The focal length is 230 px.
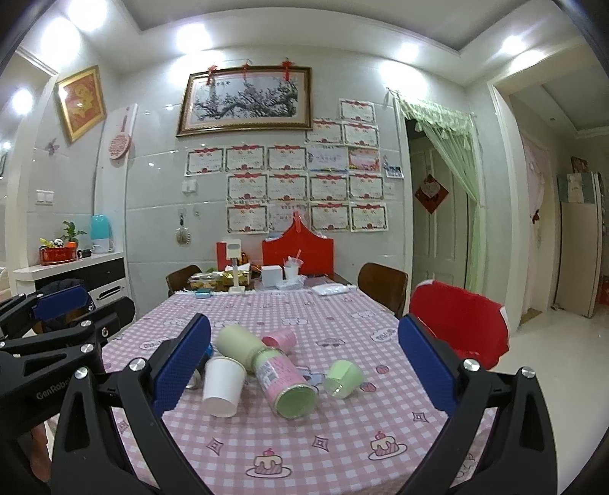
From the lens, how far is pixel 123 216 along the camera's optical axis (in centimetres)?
135.8

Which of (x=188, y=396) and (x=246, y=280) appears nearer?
(x=188, y=396)

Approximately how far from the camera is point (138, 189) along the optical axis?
4.537 ft

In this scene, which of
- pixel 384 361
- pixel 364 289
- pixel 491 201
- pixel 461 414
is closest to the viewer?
pixel 461 414

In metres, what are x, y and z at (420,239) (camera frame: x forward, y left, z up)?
(2.398, -1.297, 0.107)

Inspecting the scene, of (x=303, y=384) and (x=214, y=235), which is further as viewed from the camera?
(x=214, y=235)

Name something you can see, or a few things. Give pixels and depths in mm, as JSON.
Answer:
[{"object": "pale green tumbler", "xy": [238, 343], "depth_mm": 427}, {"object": "pink cup", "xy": [281, 340], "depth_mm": 473}, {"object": "small green cup", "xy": [343, 378], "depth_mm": 331}]

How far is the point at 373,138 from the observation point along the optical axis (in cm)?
156.3

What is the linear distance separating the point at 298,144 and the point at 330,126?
281 millimetres

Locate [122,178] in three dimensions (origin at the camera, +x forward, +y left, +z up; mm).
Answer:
(1327, 1361, 528)

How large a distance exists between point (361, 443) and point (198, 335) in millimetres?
294

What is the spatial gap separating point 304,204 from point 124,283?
4.762 feet

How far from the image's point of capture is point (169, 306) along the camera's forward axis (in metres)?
0.78

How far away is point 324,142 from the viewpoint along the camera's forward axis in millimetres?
1524

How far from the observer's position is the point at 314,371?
433mm

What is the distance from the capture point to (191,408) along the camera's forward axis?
29.3cm

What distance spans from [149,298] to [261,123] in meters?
1.51

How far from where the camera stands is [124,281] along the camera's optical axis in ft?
4.45
